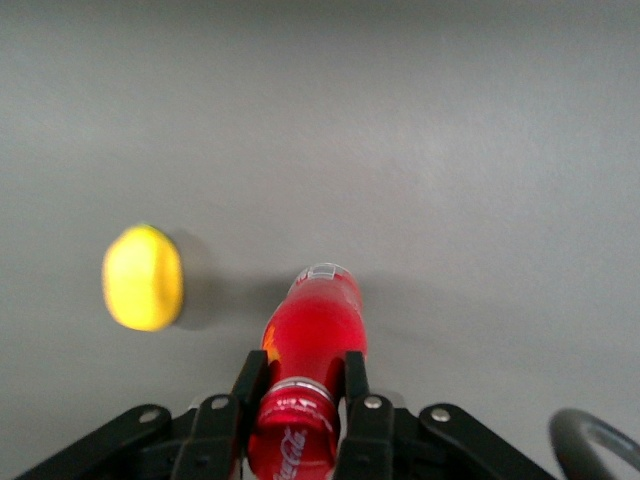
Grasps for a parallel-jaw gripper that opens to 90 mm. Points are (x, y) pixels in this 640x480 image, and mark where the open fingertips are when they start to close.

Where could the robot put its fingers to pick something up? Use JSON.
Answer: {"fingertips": [[105, 275], [204, 282]]}

